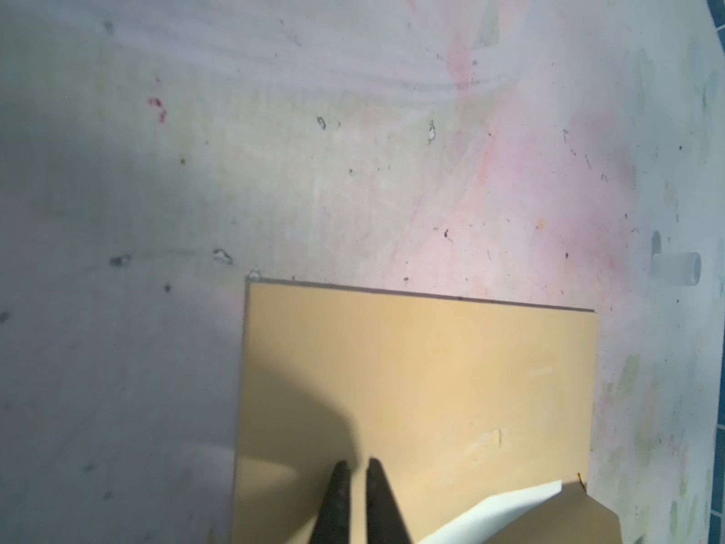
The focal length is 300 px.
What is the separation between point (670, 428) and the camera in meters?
0.307

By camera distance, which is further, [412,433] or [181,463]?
[412,433]

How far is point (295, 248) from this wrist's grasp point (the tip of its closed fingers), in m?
0.067

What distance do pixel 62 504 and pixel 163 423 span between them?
2.2 centimetres

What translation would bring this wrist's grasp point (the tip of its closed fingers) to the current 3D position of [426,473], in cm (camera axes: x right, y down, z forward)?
(2.8, 1.5, 2.4)

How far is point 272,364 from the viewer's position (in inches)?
3.31

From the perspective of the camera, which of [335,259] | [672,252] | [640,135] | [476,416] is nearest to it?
[335,259]

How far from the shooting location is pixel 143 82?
0.072 metres

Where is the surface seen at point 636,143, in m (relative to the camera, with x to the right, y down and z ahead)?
(0.207, -0.090, 0.244)

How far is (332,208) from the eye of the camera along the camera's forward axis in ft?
0.320

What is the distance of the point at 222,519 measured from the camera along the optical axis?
2.97 inches

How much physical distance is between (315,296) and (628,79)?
0.284 metres

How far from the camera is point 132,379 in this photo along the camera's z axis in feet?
0.220

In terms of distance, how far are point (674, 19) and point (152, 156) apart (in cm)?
42.2

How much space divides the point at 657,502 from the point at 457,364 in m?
0.343

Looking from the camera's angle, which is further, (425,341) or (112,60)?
(425,341)

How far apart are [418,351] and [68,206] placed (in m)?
0.105

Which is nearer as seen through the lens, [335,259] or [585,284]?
[335,259]

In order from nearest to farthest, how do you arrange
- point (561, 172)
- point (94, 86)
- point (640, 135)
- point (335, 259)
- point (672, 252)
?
point (94, 86), point (335, 259), point (561, 172), point (640, 135), point (672, 252)

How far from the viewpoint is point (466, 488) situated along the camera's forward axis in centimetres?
12.7

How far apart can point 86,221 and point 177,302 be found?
2.4cm

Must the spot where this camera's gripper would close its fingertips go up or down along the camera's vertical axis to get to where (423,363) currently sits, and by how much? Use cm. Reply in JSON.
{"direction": "up", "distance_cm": 2.5}

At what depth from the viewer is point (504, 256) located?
0.148m

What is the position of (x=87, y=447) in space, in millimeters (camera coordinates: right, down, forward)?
(-60, 35, 62)

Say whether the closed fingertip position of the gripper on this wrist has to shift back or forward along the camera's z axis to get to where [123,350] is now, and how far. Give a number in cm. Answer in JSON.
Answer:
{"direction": "back", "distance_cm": 2.3}

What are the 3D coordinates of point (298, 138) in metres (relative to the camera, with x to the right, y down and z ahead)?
(-0.019, -0.036, 0.092)

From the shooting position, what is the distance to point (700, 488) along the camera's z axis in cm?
39.0
